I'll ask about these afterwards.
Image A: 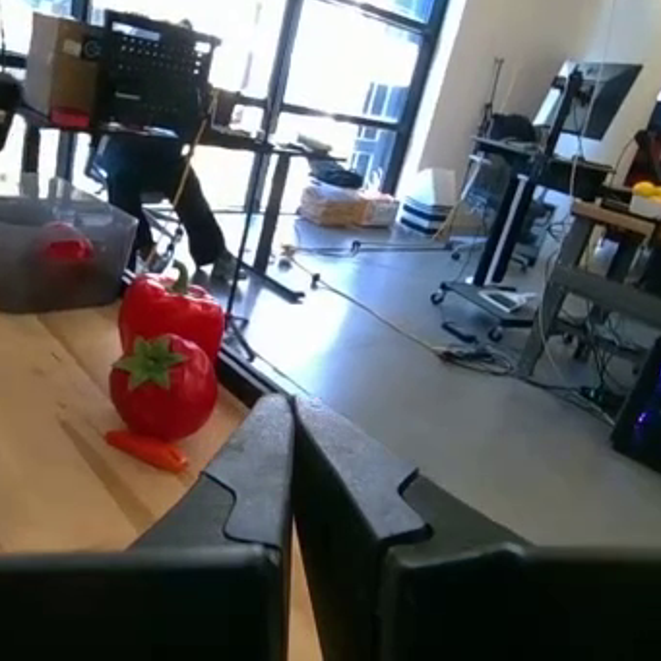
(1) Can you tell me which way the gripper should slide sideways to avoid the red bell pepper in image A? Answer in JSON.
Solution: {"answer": "right"}
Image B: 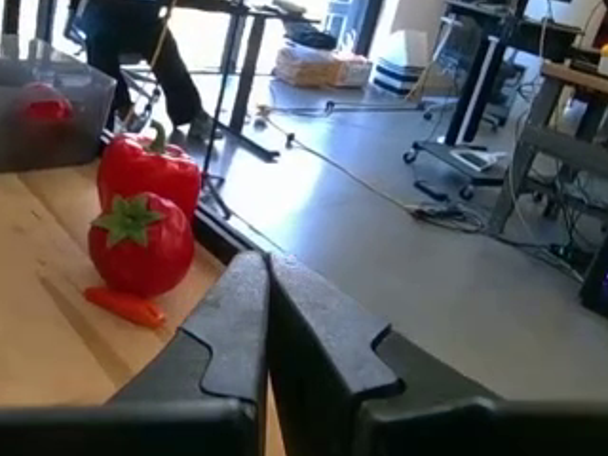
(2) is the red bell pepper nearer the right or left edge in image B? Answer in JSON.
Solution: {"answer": "left"}
